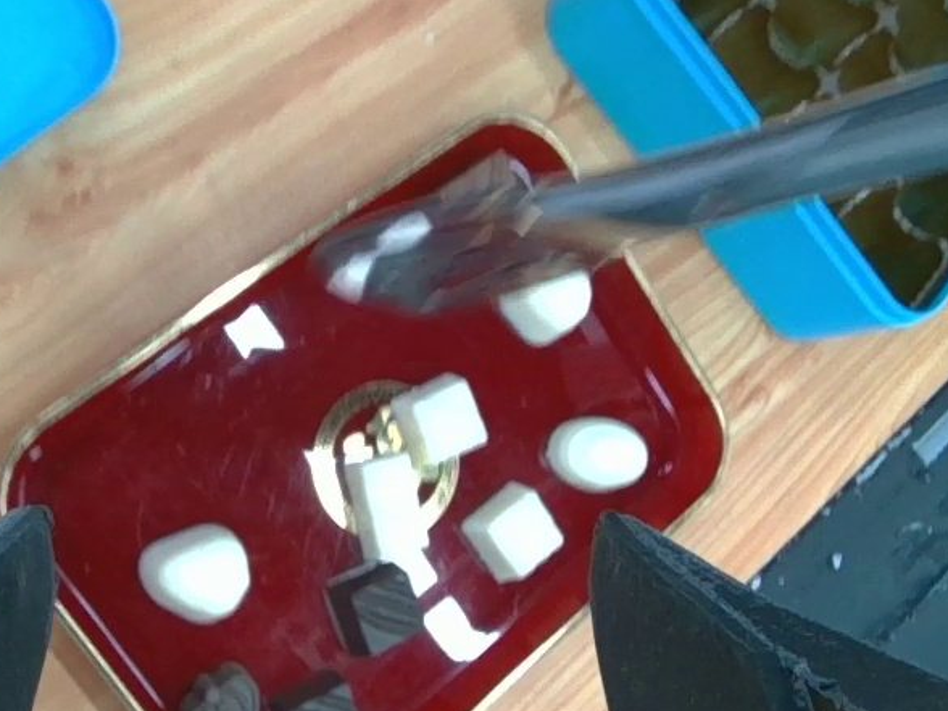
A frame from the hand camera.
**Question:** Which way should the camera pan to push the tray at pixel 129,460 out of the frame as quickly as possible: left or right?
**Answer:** Right.

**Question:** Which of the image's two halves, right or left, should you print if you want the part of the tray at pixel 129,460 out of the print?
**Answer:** Right.

